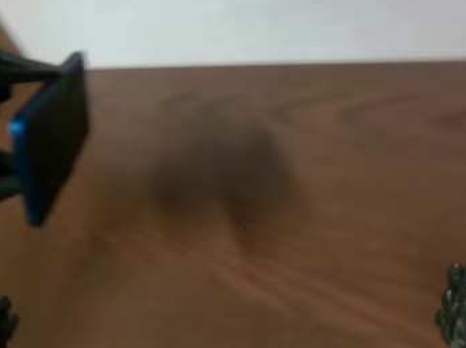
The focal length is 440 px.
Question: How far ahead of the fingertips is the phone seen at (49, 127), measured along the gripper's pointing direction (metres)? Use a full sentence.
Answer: Along the gripper's pointing direction, the phone seen at (49, 127) lies ahead of the fingertips by 0.188 metres.

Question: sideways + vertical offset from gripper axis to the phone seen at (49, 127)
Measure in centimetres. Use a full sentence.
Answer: In the tool frame, pointing the fingers straight at the phone seen at (49, 127) calls for a shift of 10.3 centimetres left and 2.6 centimetres down.

